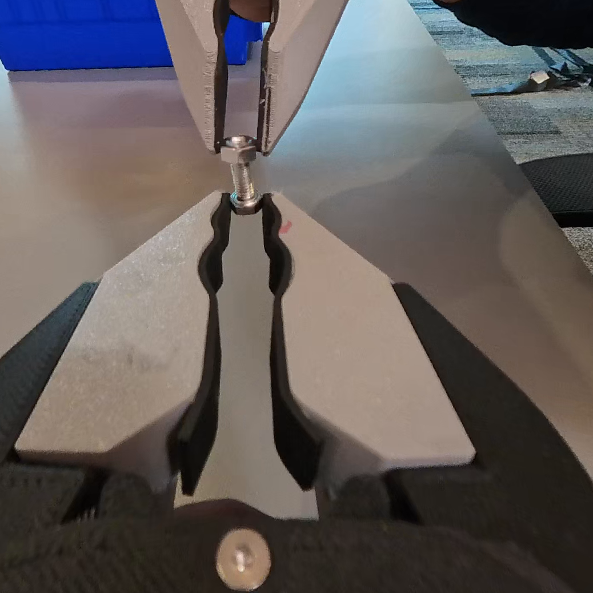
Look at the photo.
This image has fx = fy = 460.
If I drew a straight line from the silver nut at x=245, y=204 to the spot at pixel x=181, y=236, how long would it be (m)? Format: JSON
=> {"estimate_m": 0.03}
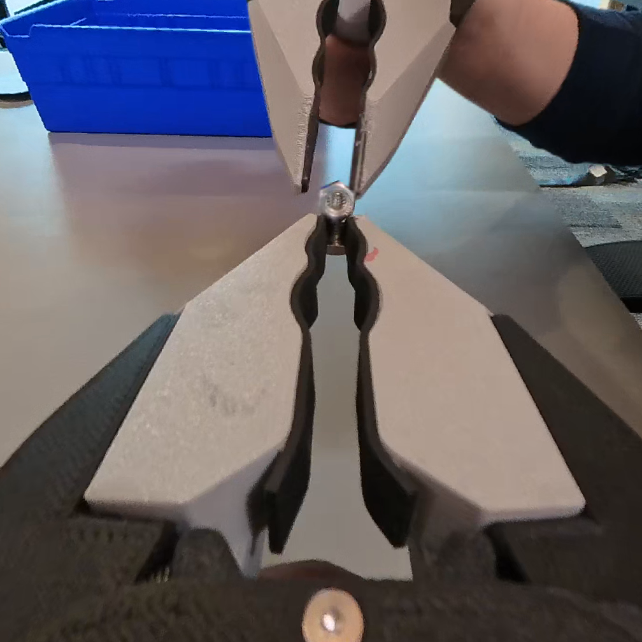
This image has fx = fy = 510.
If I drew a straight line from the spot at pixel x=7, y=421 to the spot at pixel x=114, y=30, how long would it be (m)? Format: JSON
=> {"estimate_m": 0.35}
